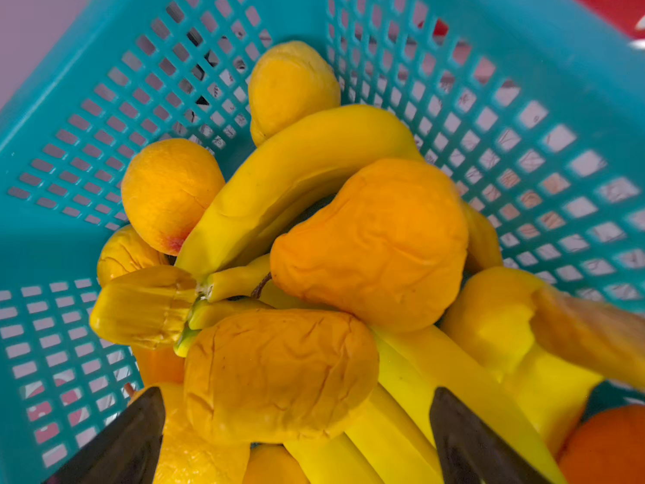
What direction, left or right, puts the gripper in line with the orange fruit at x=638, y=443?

Right.

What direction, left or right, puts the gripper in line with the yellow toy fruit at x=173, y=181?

Left.

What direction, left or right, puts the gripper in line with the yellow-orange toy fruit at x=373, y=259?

Right.

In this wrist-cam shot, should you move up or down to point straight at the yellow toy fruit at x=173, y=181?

Up.

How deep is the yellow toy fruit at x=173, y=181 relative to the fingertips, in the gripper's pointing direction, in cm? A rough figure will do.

10 cm.

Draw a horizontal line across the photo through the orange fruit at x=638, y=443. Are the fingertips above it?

Yes.

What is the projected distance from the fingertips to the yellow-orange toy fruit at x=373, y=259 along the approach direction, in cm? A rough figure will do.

3 cm.

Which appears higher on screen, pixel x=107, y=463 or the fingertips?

The fingertips.

